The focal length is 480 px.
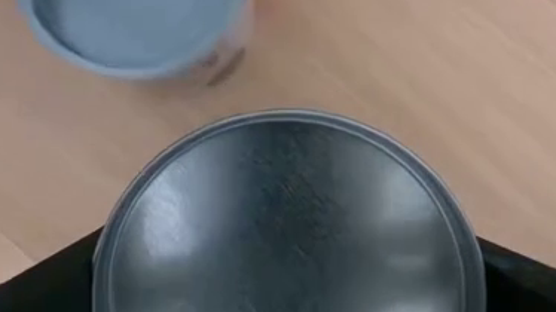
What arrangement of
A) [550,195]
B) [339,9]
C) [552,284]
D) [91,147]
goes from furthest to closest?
1. [550,195]
2. [339,9]
3. [91,147]
4. [552,284]

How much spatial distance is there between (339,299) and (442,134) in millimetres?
157

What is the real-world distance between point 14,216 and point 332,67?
144 millimetres

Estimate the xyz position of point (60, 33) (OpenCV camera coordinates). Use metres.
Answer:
(-0.060, -0.034, 0.128)

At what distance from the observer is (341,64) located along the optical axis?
0.688 feet

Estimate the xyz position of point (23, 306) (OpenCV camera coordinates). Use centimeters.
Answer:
(-3.5, 2.1, 6.4)

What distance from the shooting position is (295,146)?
0.08 meters

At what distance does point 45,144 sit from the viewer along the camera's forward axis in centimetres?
18.4

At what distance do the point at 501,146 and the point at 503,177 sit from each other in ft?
0.05

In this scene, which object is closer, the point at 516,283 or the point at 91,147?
the point at 516,283

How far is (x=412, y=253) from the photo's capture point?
0.09 meters

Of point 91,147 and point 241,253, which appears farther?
point 91,147

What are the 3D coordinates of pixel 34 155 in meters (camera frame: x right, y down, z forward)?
(-0.097, 0.000, 0.184)

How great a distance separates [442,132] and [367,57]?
49mm

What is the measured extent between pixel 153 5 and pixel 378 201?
0.266 feet

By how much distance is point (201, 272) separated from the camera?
84 millimetres

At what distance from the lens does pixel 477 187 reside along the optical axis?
227mm

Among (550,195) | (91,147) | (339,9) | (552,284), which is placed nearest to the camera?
(552,284)

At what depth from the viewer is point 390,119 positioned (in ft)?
0.72

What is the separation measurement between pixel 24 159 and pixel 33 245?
0.04 m

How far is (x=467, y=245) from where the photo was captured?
3.34 inches

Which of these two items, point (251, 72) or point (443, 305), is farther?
point (251, 72)

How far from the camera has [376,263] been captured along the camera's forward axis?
8.5cm
